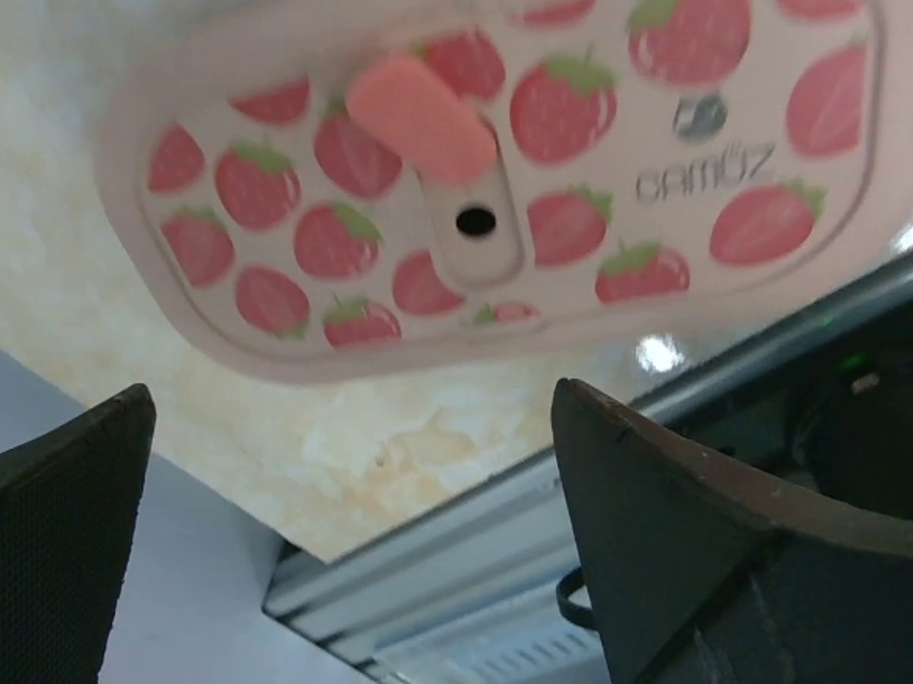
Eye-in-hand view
Sideways move to line up with the pink strawberry-print container @ (701, 77), please. In centimeters, please.
Answer:
6.9 cm right
Along the gripper's axis, how far is the pink strawberry-print container @ (701, 77) ahead of the jaws (centimeters)?
Answer:
4.1 cm
